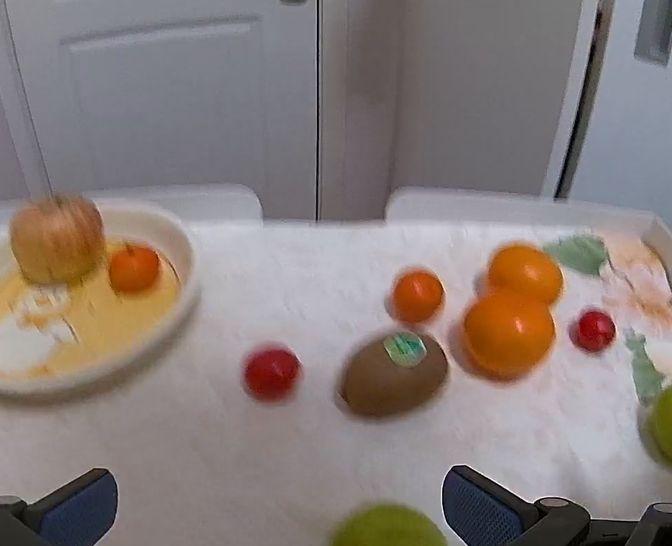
<question>Report the depth value at the spot at pixel 654,137.
(a) 473 millimetres
(b) 988 millimetres
(c) 109 millimetres
(d) 227 millimetres</question>
<answer>a</answer>
<question>Report the depth value at the spot at pixel 371,386.
(a) 101 millimetres
(b) 61 millimetres
(c) 167 millimetres
(d) 275 millimetres</question>
<answer>d</answer>
<question>Report the depth value at the spot at pixel 535,257.
(a) 243 millimetres
(b) 764 millimetres
(c) 521 millimetres
(d) 356 millimetres</question>
<answer>d</answer>
<question>Report the depth value at the spot at pixel 355,26.
(a) 1125 millimetres
(b) 570 millimetres
(c) 2223 millimetres</question>
<answer>a</answer>
<question>Report the depth value at the spot at pixel 124,467.
(a) 159 millimetres
(b) 392 millimetres
(c) 101 millimetres
(d) 250 millimetres</question>
<answer>d</answer>
<question>Report the depth value at the spot at pixel 473,396.
(a) 130 millimetres
(b) 306 millimetres
(c) 200 millimetres
(d) 85 millimetres</question>
<answer>b</answer>
<question>Guess how far the spot at pixel 499,104 is from the lens.
(a) 1175 millimetres
(b) 617 millimetres</question>
<answer>b</answer>
<question>How long would a straight line from the spot at pixel 355,26 to the spot at pixel 371,386 be?
(a) 7859 millimetres
(b) 4041 millimetres
(c) 2078 millimetres
(d) 1069 millimetres</question>
<answer>d</answer>
